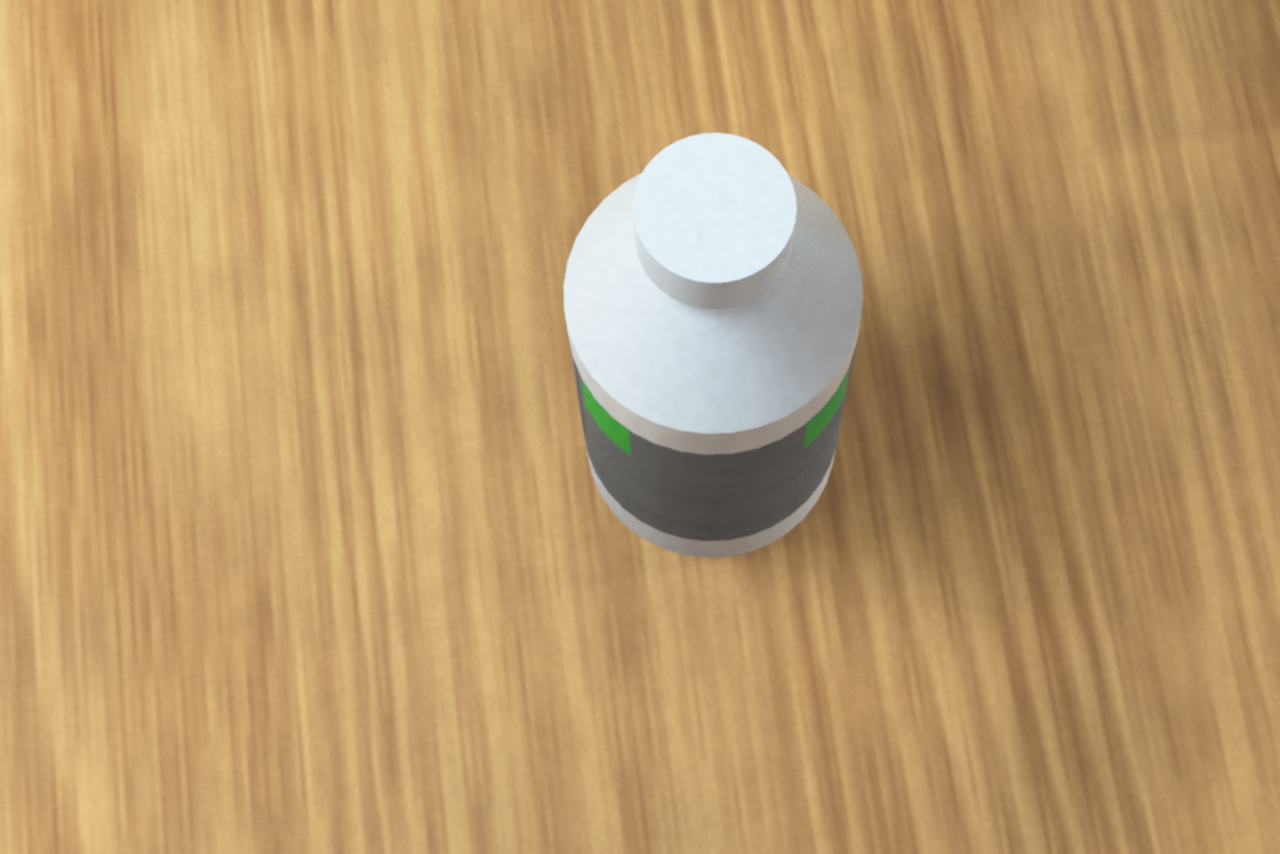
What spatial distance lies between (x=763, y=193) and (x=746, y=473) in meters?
0.08

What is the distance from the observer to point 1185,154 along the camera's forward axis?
1.782 feet

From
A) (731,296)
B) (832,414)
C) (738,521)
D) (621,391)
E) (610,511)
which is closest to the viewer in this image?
(731,296)

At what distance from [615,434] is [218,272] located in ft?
0.46

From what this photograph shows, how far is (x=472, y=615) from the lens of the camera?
510 millimetres

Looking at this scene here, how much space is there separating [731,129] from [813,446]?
0.12 meters

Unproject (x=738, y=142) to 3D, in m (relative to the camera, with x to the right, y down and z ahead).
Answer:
(0.018, -0.053, 0.399)

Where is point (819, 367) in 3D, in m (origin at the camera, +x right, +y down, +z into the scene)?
(0.035, -0.012, 0.423)

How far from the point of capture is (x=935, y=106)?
549 mm

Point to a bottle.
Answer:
(712,346)

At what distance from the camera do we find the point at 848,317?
1.402 feet

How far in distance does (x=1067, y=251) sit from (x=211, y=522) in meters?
0.22

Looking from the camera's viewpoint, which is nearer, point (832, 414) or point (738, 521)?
point (832, 414)

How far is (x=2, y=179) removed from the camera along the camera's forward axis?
0.55 m

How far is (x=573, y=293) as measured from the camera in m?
0.43

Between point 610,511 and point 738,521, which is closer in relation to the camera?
point 738,521

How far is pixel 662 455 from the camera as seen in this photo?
44.3 centimetres

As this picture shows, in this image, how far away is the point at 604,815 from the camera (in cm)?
49.4
